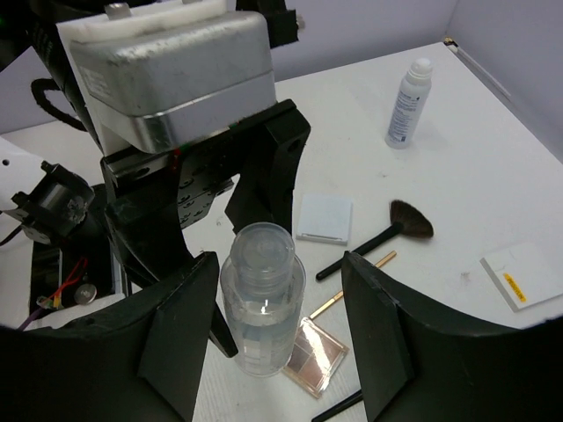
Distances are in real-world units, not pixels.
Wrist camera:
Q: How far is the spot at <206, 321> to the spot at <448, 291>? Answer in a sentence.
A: They're about 41.8 centimeters apart.
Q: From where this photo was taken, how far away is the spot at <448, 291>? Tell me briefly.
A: About 45.4 centimeters.
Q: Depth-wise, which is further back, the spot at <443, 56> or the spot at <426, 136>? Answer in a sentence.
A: The spot at <443, 56>, it's more distant.
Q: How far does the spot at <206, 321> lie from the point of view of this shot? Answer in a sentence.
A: I'd say 12.6 centimeters.
